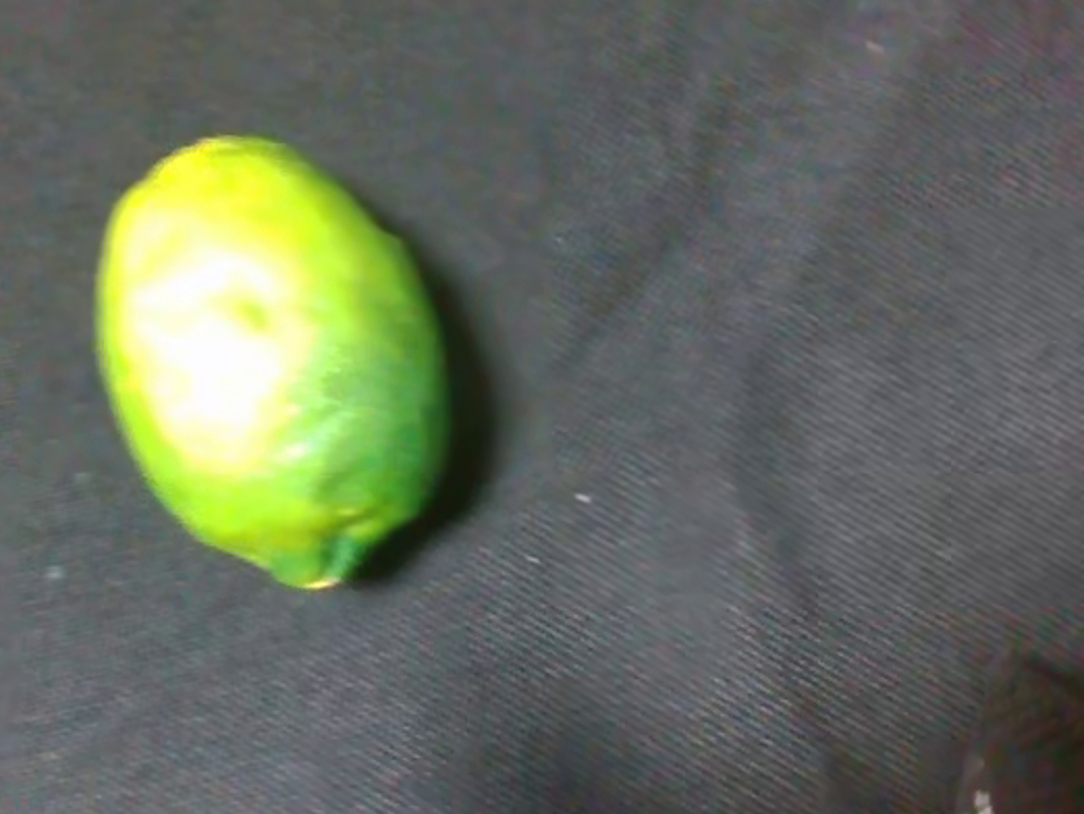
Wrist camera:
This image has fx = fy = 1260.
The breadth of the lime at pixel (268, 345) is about 8.0 centimetres.
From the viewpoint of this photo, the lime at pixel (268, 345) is 21.5 centimetres away.
